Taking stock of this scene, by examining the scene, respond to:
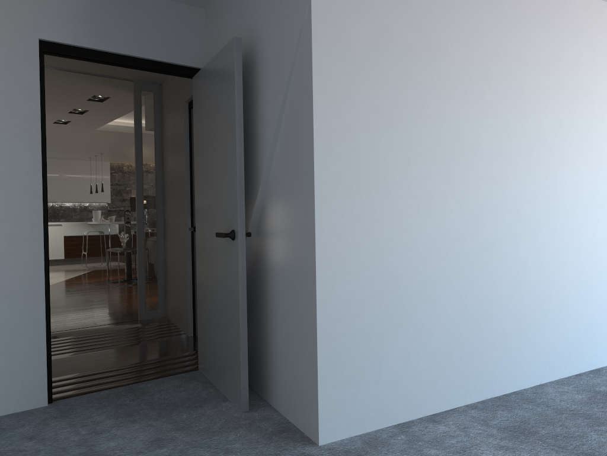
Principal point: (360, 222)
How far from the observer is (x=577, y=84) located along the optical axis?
3416 millimetres

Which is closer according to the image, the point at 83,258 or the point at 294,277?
the point at 294,277

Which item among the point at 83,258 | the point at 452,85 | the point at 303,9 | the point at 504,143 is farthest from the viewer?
the point at 83,258

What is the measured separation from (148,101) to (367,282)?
13.3 ft

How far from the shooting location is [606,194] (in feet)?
11.8

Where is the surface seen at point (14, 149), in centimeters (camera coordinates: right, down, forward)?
(-192, -40, 288)

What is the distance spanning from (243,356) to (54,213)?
1196 centimetres

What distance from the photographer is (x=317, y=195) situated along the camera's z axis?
94.7 inches

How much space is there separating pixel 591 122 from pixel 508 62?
2.77 feet

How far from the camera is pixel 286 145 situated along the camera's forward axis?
8.76ft

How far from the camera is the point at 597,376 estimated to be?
3.36 m

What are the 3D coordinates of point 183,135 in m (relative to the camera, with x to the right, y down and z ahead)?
(-1.60, -0.79, 4.71)

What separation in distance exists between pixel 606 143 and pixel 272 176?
2309mm

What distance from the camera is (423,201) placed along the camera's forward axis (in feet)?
8.98

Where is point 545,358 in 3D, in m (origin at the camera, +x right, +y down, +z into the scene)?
(1.15, 0.84, 3.25)

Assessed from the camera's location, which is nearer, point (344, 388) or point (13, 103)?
point (344, 388)

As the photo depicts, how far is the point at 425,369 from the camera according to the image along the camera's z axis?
2748mm

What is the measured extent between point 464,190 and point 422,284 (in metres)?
0.58

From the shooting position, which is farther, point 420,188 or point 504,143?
point 504,143

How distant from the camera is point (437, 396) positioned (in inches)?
110

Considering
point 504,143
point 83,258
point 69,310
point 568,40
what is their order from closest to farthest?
point 504,143, point 568,40, point 69,310, point 83,258

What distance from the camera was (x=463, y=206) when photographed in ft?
9.47

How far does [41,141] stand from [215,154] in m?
0.96
